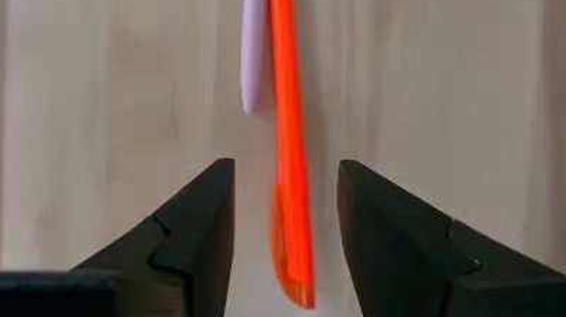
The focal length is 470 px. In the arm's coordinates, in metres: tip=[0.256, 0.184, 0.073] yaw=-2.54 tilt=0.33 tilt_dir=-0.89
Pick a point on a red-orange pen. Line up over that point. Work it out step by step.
Red-orange pen: pixel (292, 222)
Where the gripper would land: (284, 148)
Error right in the image ≈ 0.002 m
Error up in the image ≈ -0.028 m
Image right, in the arm's axes = (cos(yaw), sin(yaw)) = (cos(-2.54), sin(-2.54)) = (-0.824, -0.566)
Image up, in the arm's axes = (-sin(yaw), cos(yaw)) = (0.566, -0.824)
Move = error right × image right + error up × image up = 0.002 × (-0.824, -0.566) + (-0.028) × (0.566, -0.824) = (-0.017, 0.022) m
New position = tip + move = (0.256, 0.184) + (-0.017, 0.022) = (0.239, 0.206) m
Distance to move = √((-0.017)² + 0.022²) = 0.028 m
Lined up before moving (within 0.02 m)? 0.028 ≥ 0.02, so no
